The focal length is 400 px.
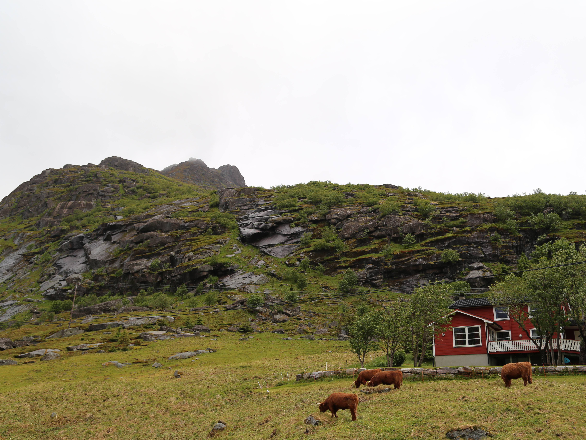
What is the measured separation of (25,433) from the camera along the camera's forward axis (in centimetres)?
2752

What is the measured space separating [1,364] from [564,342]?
65.4m

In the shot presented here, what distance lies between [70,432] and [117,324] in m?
48.8

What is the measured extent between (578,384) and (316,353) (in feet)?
118

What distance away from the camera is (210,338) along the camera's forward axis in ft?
207

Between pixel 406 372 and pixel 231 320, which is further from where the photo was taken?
pixel 231 320

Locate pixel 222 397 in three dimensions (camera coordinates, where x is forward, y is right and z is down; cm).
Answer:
(3266, -567, 1437)

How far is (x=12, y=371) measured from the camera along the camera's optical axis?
47.4 m

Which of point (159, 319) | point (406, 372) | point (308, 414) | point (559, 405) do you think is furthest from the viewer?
point (159, 319)

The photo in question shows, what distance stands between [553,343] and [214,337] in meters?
46.2

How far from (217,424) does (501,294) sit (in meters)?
30.7

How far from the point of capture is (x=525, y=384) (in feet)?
73.1

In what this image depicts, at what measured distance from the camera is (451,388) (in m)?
24.4

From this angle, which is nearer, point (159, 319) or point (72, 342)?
point (72, 342)

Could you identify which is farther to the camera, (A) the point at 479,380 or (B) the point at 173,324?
(B) the point at 173,324

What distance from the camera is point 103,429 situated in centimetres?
2688

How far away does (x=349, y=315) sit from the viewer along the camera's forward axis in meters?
76.0

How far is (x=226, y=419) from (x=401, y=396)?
1098cm

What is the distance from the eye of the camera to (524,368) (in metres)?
22.3

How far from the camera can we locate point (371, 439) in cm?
1654

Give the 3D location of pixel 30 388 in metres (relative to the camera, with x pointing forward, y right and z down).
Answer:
(38.14, -24.39, 15.69)

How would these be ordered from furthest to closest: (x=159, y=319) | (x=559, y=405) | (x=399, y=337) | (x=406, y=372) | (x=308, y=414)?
(x=159, y=319) > (x=399, y=337) > (x=406, y=372) > (x=308, y=414) > (x=559, y=405)

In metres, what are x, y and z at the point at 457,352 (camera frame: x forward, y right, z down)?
(42.42, 17.63, 14.17)
